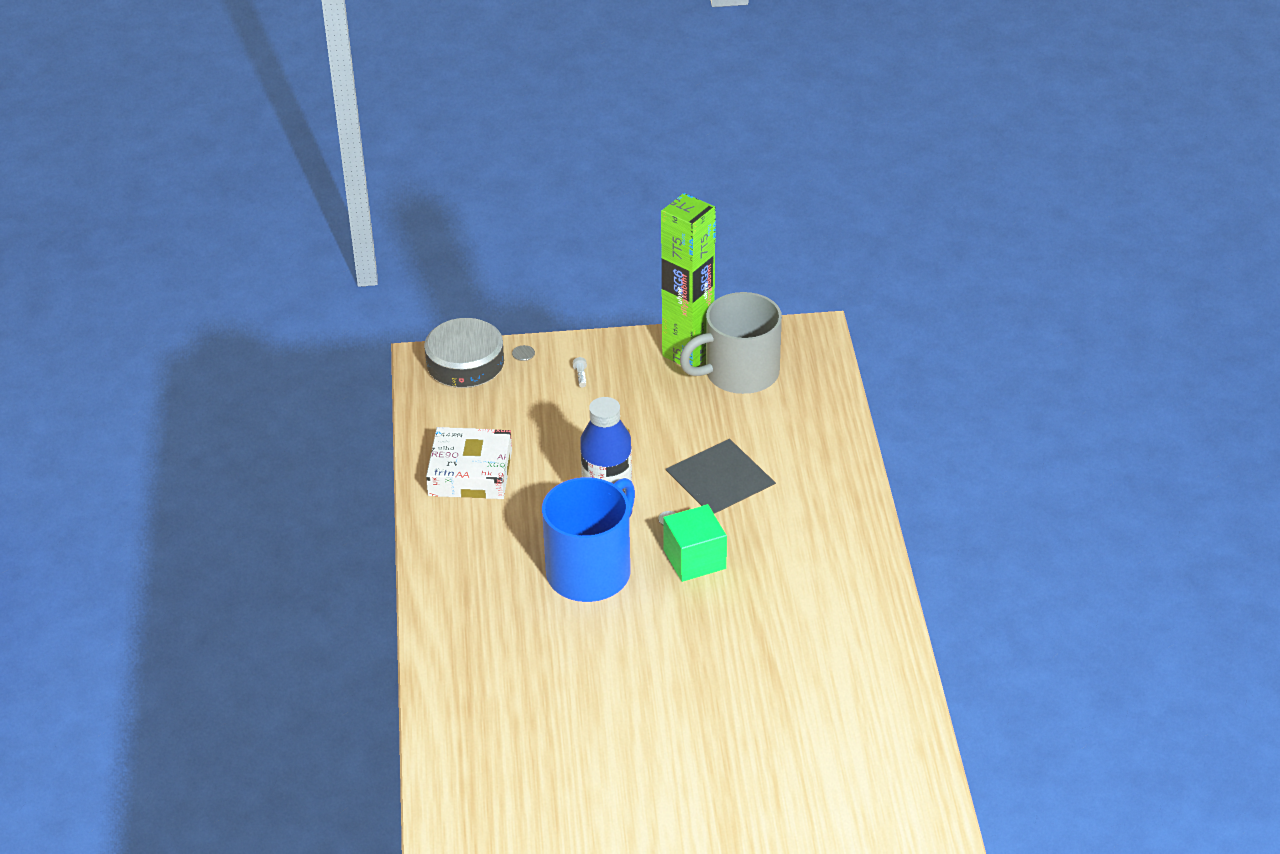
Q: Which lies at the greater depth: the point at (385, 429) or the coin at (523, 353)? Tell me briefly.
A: The point at (385, 429) is more distant.
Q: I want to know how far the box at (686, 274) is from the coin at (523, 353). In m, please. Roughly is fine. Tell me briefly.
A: It comes to 0.2 metres.
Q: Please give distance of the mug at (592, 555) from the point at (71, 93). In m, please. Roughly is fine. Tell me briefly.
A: Best guess: 2.7 metres.
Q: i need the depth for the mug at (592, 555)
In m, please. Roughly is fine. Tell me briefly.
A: Approximately 2.1 metres.
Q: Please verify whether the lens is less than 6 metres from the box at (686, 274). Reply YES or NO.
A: YES.
